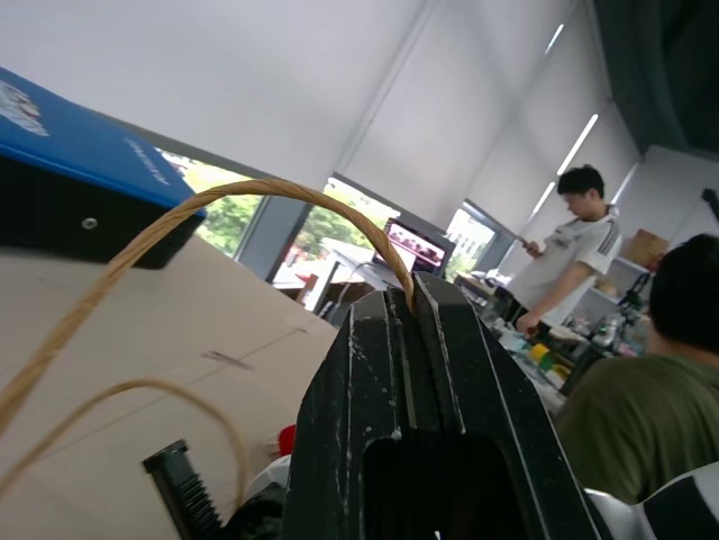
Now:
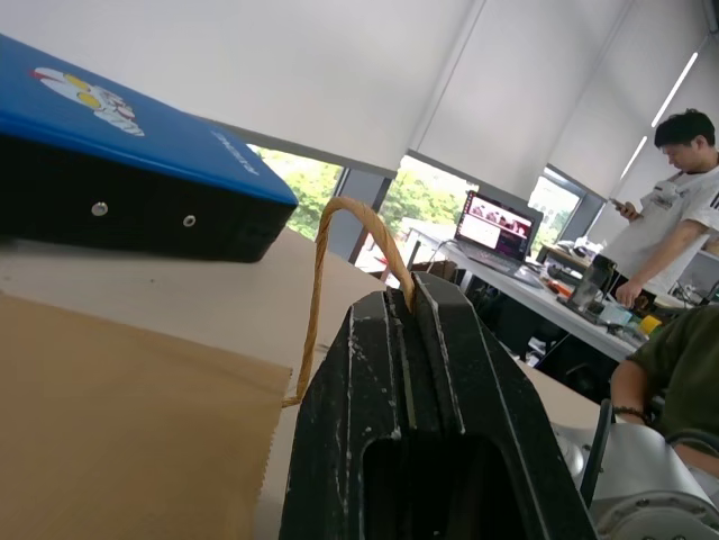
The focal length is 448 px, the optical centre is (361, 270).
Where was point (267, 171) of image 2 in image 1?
[179, 182]
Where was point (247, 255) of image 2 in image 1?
[151, 262]
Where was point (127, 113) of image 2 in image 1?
[31, 111]
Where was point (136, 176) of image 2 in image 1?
[34, 175]
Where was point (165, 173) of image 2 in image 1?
[67, 175]
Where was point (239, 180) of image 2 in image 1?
[146, 188]
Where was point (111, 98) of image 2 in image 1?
[15, 94]
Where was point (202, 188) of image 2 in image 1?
[106, 193]
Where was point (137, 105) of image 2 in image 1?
[44, 104]
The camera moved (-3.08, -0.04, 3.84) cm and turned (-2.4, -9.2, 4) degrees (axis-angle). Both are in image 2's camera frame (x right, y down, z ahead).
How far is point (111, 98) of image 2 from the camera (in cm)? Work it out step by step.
Match in image 1: (15, 94)
Lens distortion: small
Corrected for the turn = (15, 94) rotated by (2.4, 9.2, -4) degrees = (103, 112)
Parallax in y = 112 - 98 = 14 px
Pixels from centre = 112 - 270 = -158 px
Depth = (focal length * move down - pixels from centre * move ahead) / parallax = (448 * (-0.04) - (-158) * 3.84) / 14 = (-17.92 - (-606.72)) / 14 = 588.8 / 14 = 42.1 cm
